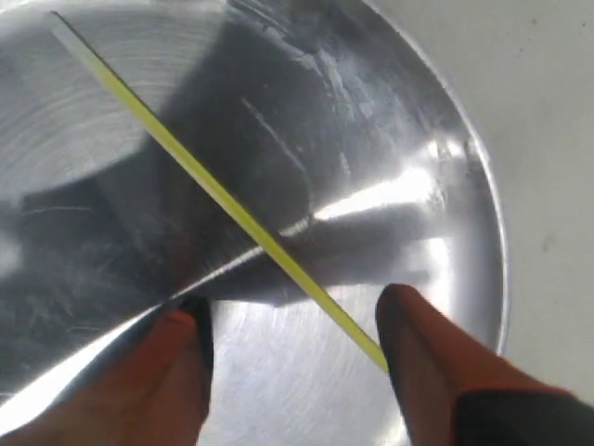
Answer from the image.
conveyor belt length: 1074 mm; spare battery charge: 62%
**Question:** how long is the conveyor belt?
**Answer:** the conveyor belt is 1074 mm long.

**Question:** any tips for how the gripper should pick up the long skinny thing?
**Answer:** pinch it gently across its narrow width near the middle so it doesn't bend or swing.

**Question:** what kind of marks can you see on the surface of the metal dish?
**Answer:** fine scratches and scuffs

**Question:** What is the distance between the camera and the stick seen at (232, 210), in meters? A rough figure will do. Use a full sentence.
**Answer:** As far as I can tell, the stick seen at (232, 210) is 0.17 m from the camera.

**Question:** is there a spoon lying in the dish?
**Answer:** no, there's no spoon in the dish.

